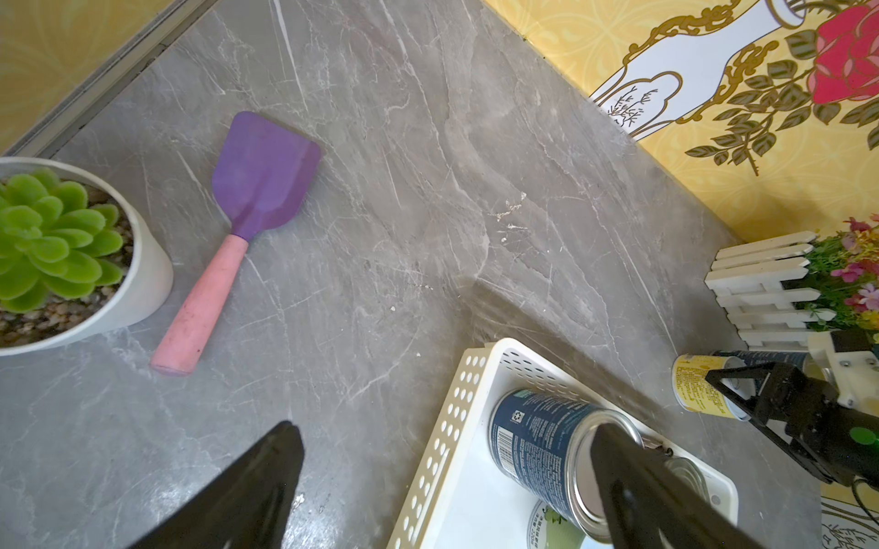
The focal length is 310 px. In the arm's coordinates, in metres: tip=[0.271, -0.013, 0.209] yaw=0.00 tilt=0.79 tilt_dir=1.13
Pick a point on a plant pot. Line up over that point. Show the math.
Plant pot: at (144, 288)
Where the gripper would land: (352, 374)
Gap right in the picture: about -0.134 m
Gap up in the picture: about 0.057 m
Picture right, in the arm's axes = (cos(yaw), sin(yaw)) = (cos(0.00), sin(0.00)) = (1.000, 0.000)
Picture up, in the arm's axes = (-sin(yaw), cos(yaw)) = (0.000, 1.000)
Move = gap right * picture right + gap up * picture up = -0.134 * (1.000, 0.000) + 0.057 * (0.000, 1.000) = (-0.134, 0.057) m
Target = tip + move = (0.271, -0.013) + (-0.134, 0.057) = (0.137, 0.044) m
Length of the move = sqrt((-0.134)^2 + 0.057^2) = 0.146 m
Lined up to begin with (within 0.02 m)? 0.146 >= 0.02, so no
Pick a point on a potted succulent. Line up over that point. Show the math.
Potted succulent: at (87, 275)
Where the gripper would land: (352, 374)
Gap right in the picture: about -0.139 m
Gap up in the picture: about 0.056 m
Picture right, in the arm's axes = (cos(yaw), sin(yaw)) = (cos(0.00), sin(0.00)) = (1.000, 0.000)
Picture up, in the arm's axes = (-sin(yaw), cos(yaw)) = (0.000, 1.000)
Move = gap right * picture right + gap up * picture up = -0.139 * (1.000, 0.000) + 0.056 * (0.000, 1.000) = (-0.139, 0.056) m
Target = tip + move = (0.271, -0.013) + (-0.139, 0.056) = (0.132, 0.043) m
Length of the move = sqrt((-0.139)^2 + 0.056^2) = 0.150 m
Lined up to begin with (within 0.02 m)? 0.150 >= 0.02, so no
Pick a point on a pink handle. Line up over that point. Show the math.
Pink handle: at (175, 357)
Where the gripper would land: (352, 374)
Gap right in the picture: about -0.122 m
Gap up in the picture: about 0.018 m
Picture right, in the arm's axes = (cos(yaw), sin(yaw)) = (cos(0.00), sin(0.00)) = (1.000, 0.000)
Picture up, in the arm's axes = (-sin(yaw), cos(yaw)) = (0.000, 1.000)
Move = gap right * picture right + gap up * picture up = -0.122 * (1.000, 0.000) + 0.018 * (0.000, 1.000) = (-0.122, 0.018) m
Target = tip + move = (0.271, -0.013) + (-0.122, 0.018) = (0.149, 0.005) m
Length of the move = sqrt((-0.122)^2 + 0.018^2) = 0.123 m
Lined up to begin with (within 0.02 m)? 0.123 >= 0.02, so no
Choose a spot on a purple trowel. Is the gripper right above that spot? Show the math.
Purple trowel: at (267, 164)
Where the gripper would land: (352, 374)
Gap right in the picture: about -0.086 m
Gap up in the picture: about 0.171 m
Picture right, in the arm's axes = (cos(yaw), sin(yaw)) = (cos(0.00), sin(0.00)) = (1.000, 0.000)
Picture up, in the arm's axes = (-sin(yaw), cos(yaw)) = (0.000, 1.000)
Move = gap right * picture right + gap up * picture up = -0.086 * (1.000, 0.000) + 0.171 * (0.000, 1.000) = (-0.086, 0.171) m
Target = tip + move = (0.271, -0.013) + (-0.086, 0.171) = (0.185, 0.158) m
Length of the move = sqrt((-0.086)^2 + 0.171^2) = 0.191 m
Lined up (within 0.02 m)? 0.191 >= 0.02, so no
